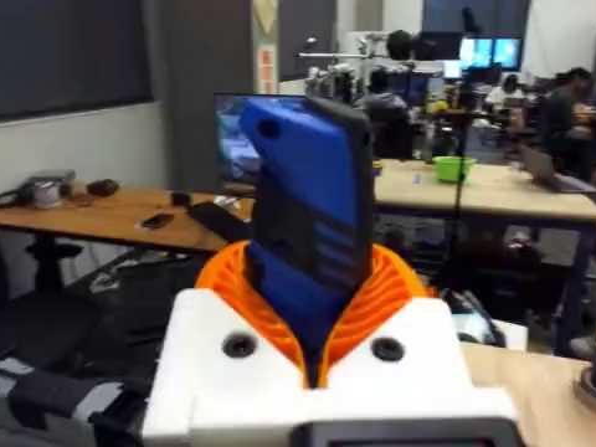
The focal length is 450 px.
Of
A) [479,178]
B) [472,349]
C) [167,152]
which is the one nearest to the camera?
[472,349]

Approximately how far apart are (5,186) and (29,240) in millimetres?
298

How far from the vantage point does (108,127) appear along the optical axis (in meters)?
2.59

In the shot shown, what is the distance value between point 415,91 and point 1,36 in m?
4.08

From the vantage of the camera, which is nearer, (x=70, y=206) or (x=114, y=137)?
(x=70, y=206)

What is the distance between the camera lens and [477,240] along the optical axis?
8.648ft

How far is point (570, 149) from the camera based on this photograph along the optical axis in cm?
497.9

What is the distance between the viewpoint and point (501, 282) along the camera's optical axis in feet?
7.32

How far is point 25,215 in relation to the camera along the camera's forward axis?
70.07 inches

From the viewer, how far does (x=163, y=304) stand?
1018mm

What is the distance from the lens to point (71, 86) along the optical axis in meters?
2.36

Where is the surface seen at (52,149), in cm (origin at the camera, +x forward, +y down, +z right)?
(227.7, -37.2, -123.3)

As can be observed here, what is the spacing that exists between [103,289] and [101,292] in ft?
0.07

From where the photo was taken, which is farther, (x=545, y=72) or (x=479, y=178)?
(x=545, y=72)

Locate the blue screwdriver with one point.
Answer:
(312, 204)

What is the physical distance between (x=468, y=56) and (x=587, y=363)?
253.97 inches

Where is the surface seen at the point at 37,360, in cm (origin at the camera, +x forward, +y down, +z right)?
(141.8, 42.8, -80.9)

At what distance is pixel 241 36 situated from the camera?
2.61 meters
